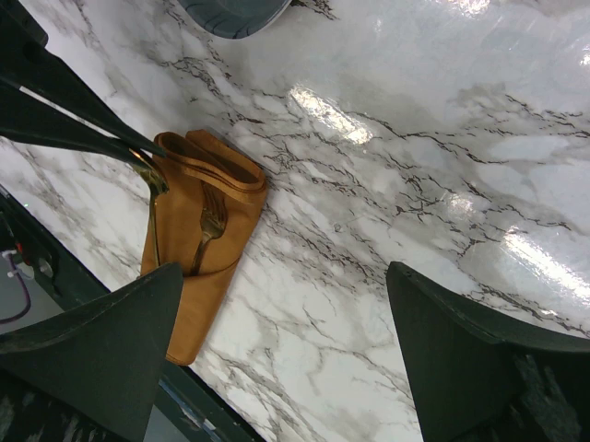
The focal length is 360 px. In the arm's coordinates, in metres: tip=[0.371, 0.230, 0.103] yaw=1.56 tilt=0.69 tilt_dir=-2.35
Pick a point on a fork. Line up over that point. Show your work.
Fork: pixel (214, 215)
Spot straight below the gripper: (359, 205)
Gap right in the picture: about -0.106 m
Gap up in the picture: about -0.023 m
Picture right, in the arm's axes = (cos(yaw), sin(yaw)) = (cos(1.56), sin(1.56)) = (0.011, 1.000)
Picture up, in the arm's axes = (-sin(yaw), cos(yaw)) = (-1.000, 0.011)
Move = gap right * picture right + gap up * picture up = -0.106 * (0.011, 1.000) + (-0.023) * (-1.000, 0.011) = (0.022, -0.106) m
New position = tip + move = (0.371, 0.230) + (0.022, -0.106) = (0.393, 0.124) m
Length of the move = sqrt(0.022^2 + (-0.106)^2) = 0.108 m
Lined up before the move (within 0.02 m)? 0.108 >= 0.02, so no
